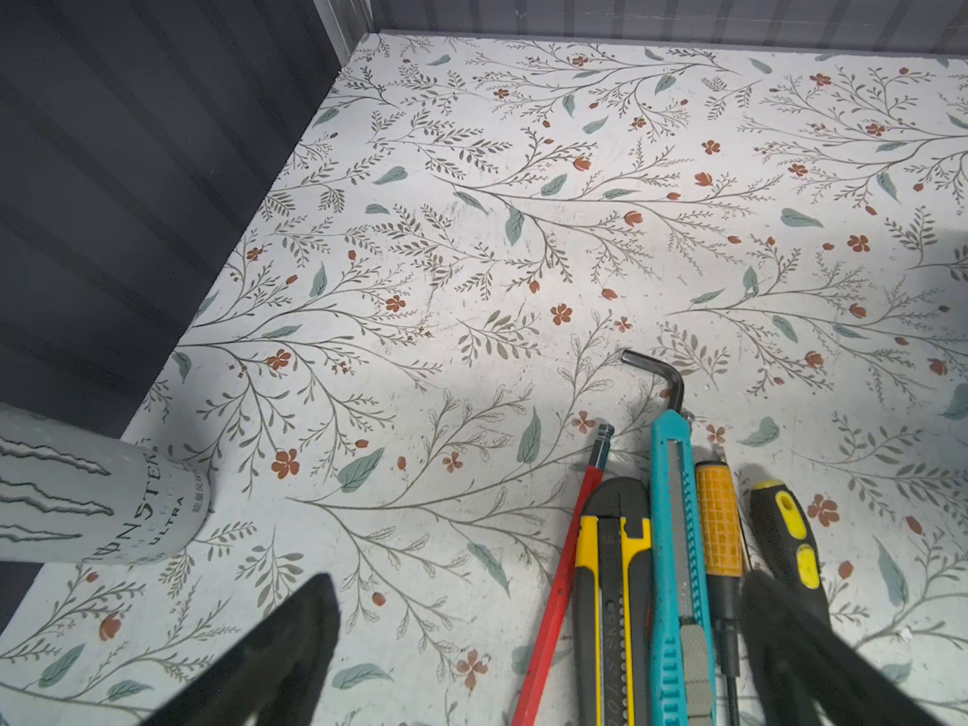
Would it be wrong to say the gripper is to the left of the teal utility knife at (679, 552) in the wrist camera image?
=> no
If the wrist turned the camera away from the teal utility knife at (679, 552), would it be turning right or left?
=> left
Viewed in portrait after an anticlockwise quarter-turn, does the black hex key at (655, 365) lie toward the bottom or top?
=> top
